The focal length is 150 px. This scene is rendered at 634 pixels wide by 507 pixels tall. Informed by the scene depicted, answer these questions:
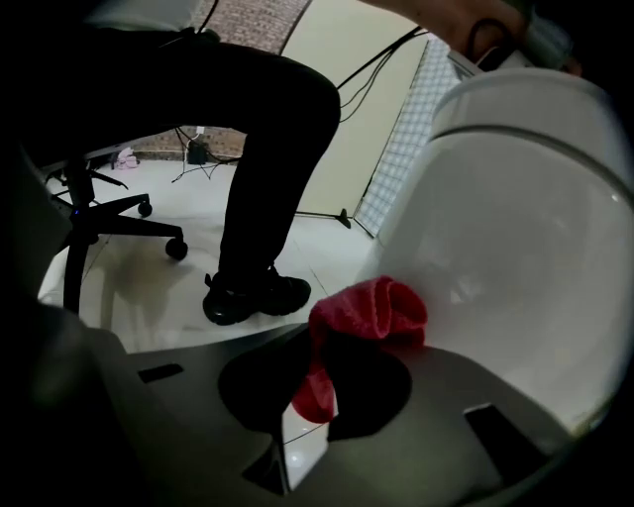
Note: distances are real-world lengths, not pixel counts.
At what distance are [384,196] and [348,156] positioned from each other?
344mm

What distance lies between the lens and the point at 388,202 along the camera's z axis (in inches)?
34.12

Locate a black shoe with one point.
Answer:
[253,292]

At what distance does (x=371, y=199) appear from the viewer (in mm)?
991

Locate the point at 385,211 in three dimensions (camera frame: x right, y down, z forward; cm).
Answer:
(43.5, -25.2, 88.3)

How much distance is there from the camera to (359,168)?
3.019 feet

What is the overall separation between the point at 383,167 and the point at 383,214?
341mm

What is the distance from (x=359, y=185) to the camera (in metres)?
1.026

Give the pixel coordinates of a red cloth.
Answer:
(371, 313)

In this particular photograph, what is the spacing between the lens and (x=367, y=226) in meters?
1.013

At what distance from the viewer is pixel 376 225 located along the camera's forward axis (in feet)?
3.081

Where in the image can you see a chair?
(109, 213)

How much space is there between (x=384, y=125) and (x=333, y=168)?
1.506 feet

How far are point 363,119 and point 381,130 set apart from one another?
180 millimetres

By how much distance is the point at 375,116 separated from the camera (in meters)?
0.673

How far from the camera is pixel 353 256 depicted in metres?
0.650

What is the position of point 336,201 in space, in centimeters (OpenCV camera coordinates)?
(13.7, -35.9, 104.5)
